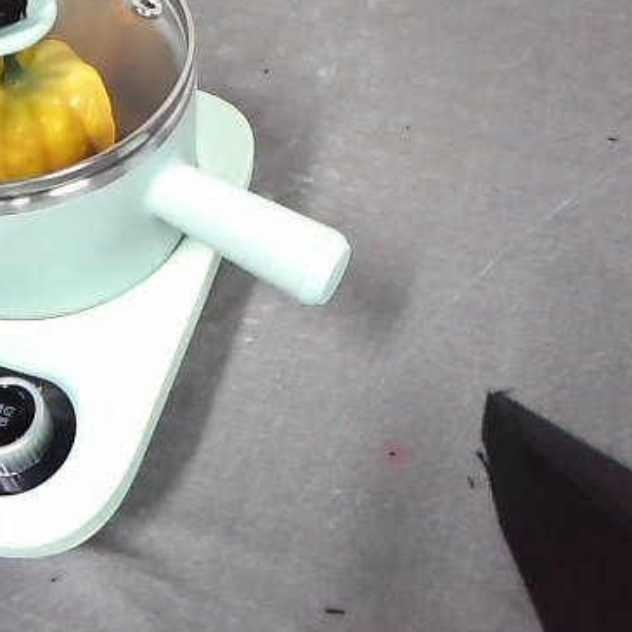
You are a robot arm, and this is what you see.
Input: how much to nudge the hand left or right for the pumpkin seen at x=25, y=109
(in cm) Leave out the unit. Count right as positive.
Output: -9.6
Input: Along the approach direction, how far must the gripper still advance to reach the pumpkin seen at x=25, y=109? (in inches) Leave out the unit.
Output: 10.0
